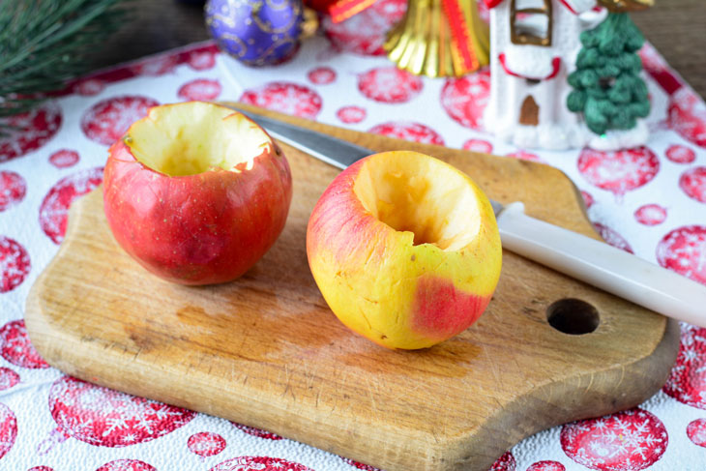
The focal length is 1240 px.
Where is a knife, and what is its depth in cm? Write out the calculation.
Location: (543, 239)
Edges: (241, 111), (705, 309)
Span in pixels = √((705 − 241)² + (309 − 111)²) = 504 px
Real span ≈ 20.2 cm
Depth = focal length × real span / span in pixels = 1240 × 20.2 / 504 = 49.7 cm
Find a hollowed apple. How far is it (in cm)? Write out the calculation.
Location: (403, 250)
Edges: (345, 170), (463, 329)
Span in pixels = √((463 − 345)² + (329 − 170)²) = 198 px
Real span ≈ 7.2 cm
Depth = focal length × real span / span in pixels = 1240 × 7.2 / 198 = 45.1 cm
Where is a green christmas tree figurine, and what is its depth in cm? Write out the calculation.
Location: (609, 76)
Edges: (603, 133), (614, 13)
Span in pixels = √((614 − 603)² + (133 − 13)²) = 121 px
Real span ≈ 5.6 cm
Depth = focal length × real span / span in pixels = 1240 × 5.6 / 121 = 57.4 cm
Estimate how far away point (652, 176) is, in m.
0.584
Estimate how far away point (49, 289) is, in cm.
50.1
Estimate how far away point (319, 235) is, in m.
0.458
